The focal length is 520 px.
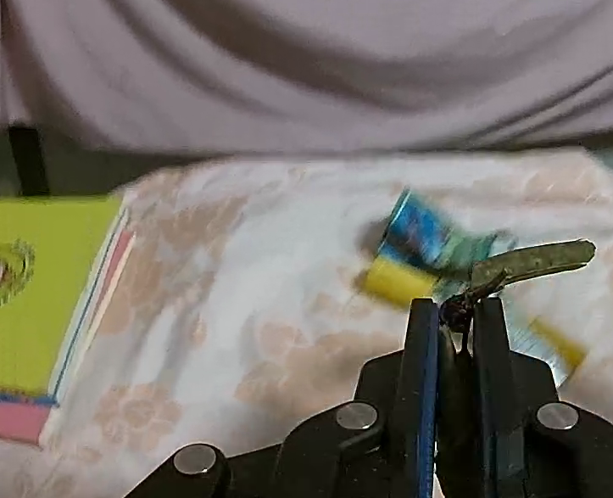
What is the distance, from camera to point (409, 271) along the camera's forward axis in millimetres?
235

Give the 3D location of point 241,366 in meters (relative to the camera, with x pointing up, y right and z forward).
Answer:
(-0.047, -0.028, 0.206)

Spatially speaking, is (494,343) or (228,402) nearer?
(494,343)

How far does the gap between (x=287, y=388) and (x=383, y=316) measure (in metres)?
0.056

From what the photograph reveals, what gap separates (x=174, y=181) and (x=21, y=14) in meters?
0.695

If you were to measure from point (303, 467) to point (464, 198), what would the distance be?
0.224 m

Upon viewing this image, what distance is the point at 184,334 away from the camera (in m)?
0.216

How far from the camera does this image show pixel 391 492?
69 mm

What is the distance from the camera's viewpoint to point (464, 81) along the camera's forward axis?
34.90 inches

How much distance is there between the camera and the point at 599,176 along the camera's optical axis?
28.6 cm

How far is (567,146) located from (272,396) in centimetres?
108.7

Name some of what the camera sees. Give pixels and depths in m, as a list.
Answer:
- flowered tablecloth (243, 373): 0.203 m
- dry leafy twig (536, 260): 0.133 m
- crumpled blue wrapper (421, 237): 0.235 m

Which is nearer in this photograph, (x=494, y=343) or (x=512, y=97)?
(x=494, y=343)

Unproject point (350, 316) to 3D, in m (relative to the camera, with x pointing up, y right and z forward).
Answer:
(-0.029, 0.019, 0.226)

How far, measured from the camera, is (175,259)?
251 millimetres

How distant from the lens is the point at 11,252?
10.02 inches

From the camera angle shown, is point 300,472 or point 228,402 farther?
point 228,402

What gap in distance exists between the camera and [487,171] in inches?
11.10
